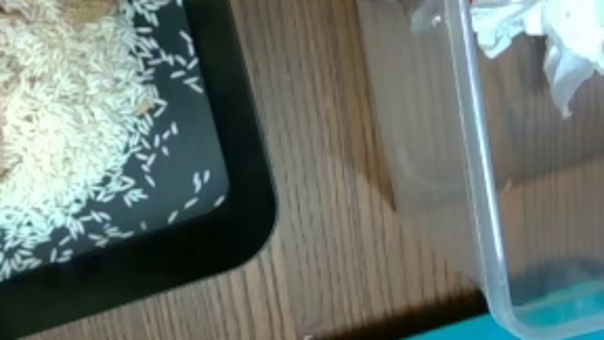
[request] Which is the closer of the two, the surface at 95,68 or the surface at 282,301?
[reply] surface at 95,68
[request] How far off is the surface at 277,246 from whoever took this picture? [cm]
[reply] 32.5
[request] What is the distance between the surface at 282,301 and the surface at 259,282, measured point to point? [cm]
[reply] 1.6
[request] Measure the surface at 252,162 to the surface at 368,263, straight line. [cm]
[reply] 9.0
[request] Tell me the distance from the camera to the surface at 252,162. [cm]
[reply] 28.6
